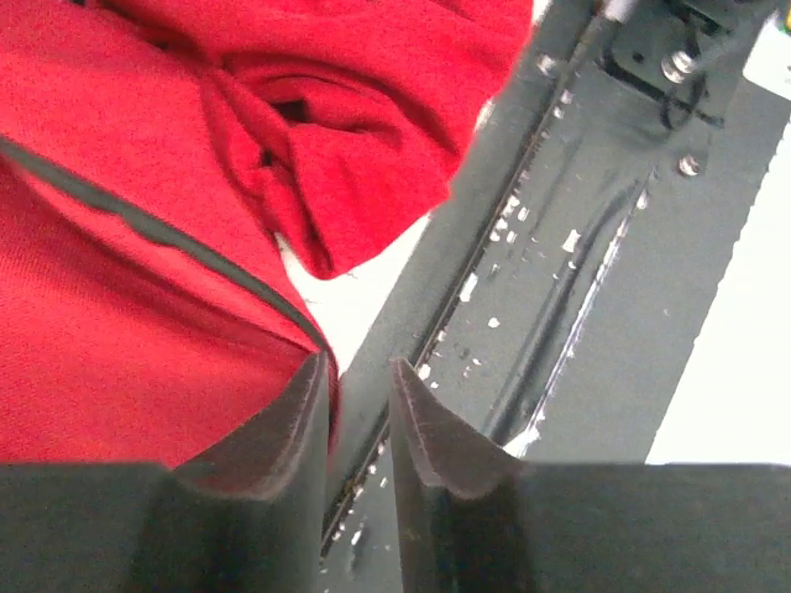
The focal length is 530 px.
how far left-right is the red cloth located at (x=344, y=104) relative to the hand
Left by 0.009 metres
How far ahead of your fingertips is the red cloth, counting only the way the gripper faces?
0.116 metres
